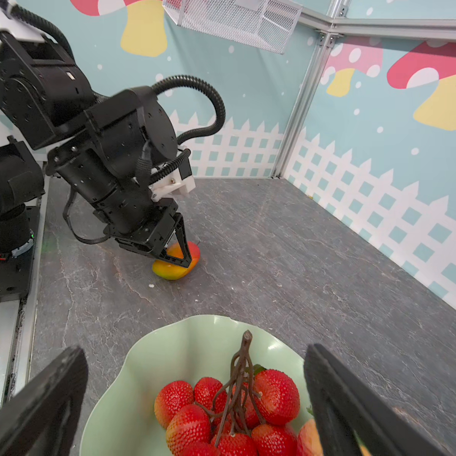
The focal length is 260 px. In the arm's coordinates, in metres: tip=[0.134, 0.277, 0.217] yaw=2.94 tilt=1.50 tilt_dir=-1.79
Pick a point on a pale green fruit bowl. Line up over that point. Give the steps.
Pale green fruit bowl: pixel (190, 349)
Where the gripper would land: below the picture
Gap right in the picture ≈ 0.032 m
Gap up in the picture ≈ 0.120 m
Picture right, in the arm's axes = (cos(yaw), sin(yaw)) = (cos(2.94), sin(2.94)) = (-0.980, 0.200)
Picture up, in the arm's axes = (-sin(yaw), cos(yaw)) = (-0.200, -0.980)
Move = gap right × picture right + gap up × picture up = 0.032 × (-0.980, 0.200) + 0.120 × (-0.200, -0.980) = (-0.055, -0.111) m
Target = tip + move = (0.134, 0.277) + (-0.055, -0.111) = (0.079, 0.166) m
Distance to move = √((-0.055)² + (-0.111)²) = 0.124 m
Already lined up (within 0.02 m)? 0.124 ≥ 0.02, so no
